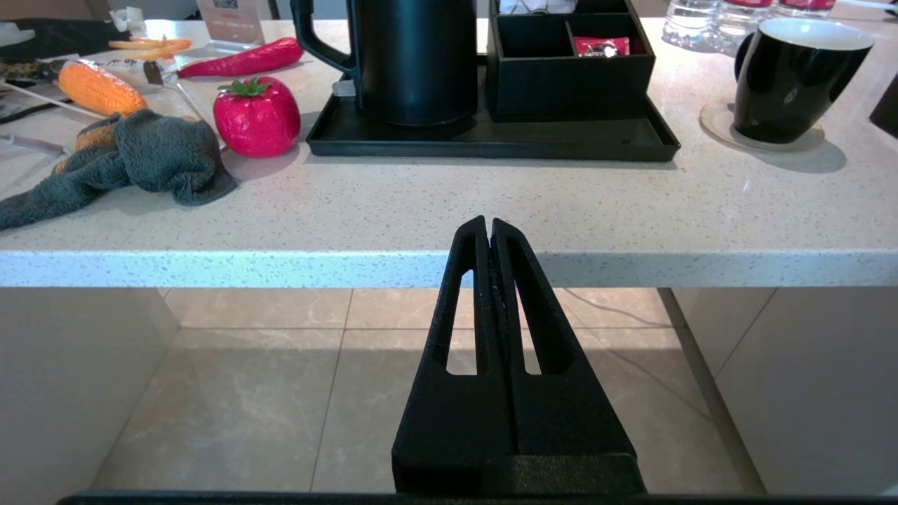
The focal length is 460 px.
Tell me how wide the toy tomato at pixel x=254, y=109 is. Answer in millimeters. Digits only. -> 74
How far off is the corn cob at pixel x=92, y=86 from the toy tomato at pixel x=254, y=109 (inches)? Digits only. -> 10.1
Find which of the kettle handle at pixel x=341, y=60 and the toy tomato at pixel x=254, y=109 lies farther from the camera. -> kettle handle
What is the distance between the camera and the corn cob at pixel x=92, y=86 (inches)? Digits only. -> 19.8
